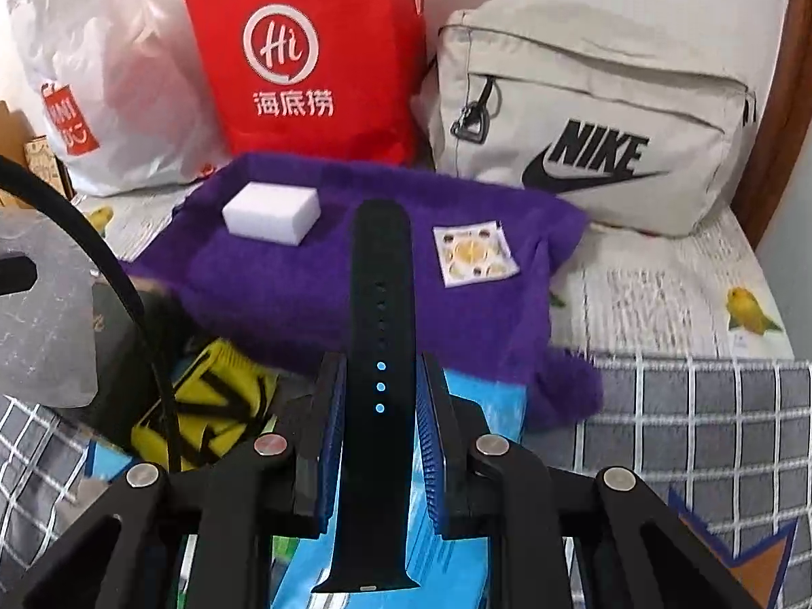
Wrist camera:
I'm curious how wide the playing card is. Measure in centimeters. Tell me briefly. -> It's about 6.3 centimetres across.
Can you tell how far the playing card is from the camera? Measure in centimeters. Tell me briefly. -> Estimated at 35.0 centimetres.
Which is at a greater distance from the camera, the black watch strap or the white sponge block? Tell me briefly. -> The more distant is the white sponge block.
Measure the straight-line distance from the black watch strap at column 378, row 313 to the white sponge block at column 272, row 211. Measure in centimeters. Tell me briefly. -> Somewhere around 26.3 centimetres.
